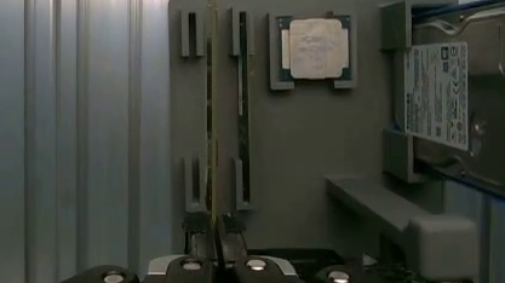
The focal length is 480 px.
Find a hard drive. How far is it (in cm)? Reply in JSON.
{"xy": [488, 104], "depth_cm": 25.0}
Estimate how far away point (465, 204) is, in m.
0.374
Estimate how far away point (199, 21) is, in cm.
35.1
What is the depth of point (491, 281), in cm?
37.5
